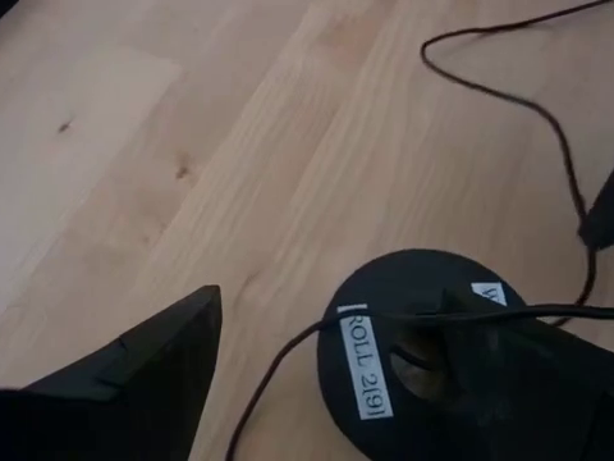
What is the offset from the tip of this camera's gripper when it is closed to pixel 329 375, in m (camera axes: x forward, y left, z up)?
(0.019, 0.000, -0.025)

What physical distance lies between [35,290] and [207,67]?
13.9 cm

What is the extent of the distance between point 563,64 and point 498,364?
0.193 meters

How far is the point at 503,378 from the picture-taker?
81 mm

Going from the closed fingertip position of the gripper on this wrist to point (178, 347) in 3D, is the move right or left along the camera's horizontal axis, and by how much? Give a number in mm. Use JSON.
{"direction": "left", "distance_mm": 31}

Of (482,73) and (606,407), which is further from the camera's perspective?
(482,73)

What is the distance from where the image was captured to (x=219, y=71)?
8.64 inches

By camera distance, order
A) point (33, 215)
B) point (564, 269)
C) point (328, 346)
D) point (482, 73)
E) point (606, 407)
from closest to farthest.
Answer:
1. point (606, 407)
2. point (328, 346)
3. point (564, 269)
4. point (33, 215)
5. point (482, 73)

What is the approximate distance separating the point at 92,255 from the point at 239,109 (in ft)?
0.323

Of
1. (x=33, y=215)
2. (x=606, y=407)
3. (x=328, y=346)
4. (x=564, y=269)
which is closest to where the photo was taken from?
(x=606, y=407)

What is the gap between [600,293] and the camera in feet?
0.536

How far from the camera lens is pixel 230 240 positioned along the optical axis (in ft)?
0.589

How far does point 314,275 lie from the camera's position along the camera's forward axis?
171mm

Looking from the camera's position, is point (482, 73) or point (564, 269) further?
point (482, 73)

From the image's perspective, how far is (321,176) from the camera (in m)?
0.190

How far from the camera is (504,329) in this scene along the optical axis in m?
0.081

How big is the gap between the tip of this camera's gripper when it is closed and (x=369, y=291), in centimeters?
3.1

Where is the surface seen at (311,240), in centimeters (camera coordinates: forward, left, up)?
(17.8, -0.2, -0.4)

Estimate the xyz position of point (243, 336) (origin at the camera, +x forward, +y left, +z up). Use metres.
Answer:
(0.162, 0.025, -0.042)

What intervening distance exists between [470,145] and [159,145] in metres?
0.148

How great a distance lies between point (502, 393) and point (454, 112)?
153mm

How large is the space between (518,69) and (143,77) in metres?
0.195

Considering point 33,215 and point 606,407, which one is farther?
point 33,215

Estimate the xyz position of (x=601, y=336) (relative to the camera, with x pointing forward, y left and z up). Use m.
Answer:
(0.157, -0.111, -0.040)

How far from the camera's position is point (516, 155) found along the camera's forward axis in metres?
0.191

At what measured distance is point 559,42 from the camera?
0.217 m

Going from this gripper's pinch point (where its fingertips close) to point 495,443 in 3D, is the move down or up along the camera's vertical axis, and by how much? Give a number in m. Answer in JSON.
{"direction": "down", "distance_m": 0.023}
